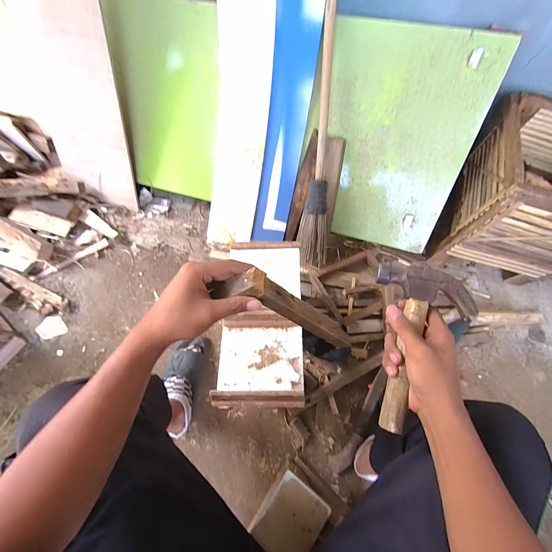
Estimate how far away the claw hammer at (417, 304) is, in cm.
33.8
